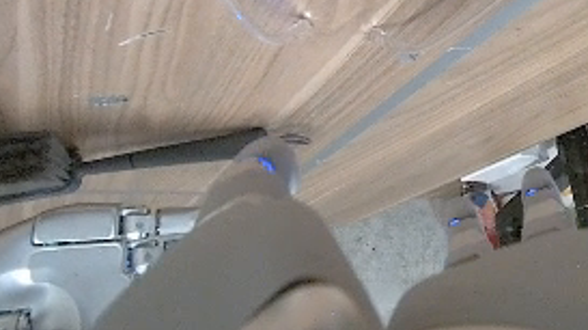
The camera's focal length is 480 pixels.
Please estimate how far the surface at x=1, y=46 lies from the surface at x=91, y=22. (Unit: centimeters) about 6.3cm
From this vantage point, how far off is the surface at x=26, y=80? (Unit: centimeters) about 38.6cm
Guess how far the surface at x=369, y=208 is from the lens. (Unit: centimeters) about 87.6cm
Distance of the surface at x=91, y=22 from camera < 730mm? yes
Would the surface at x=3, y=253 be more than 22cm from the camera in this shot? yes
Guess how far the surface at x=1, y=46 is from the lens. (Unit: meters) about 0.345m
